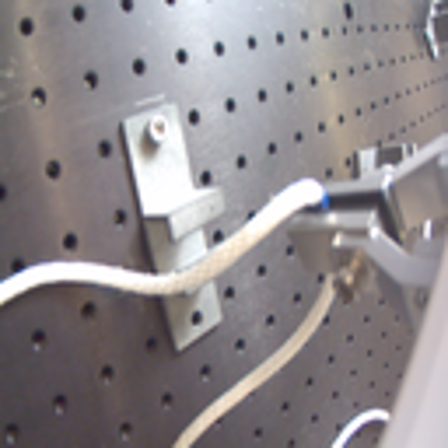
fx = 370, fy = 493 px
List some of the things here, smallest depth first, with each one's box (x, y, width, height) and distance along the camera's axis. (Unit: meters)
1. silver metal bracket: [122, 105, 102, 245]; 0.148 m
2. silver metal bracket: [354, 144, 62, 34]; 0.273 m

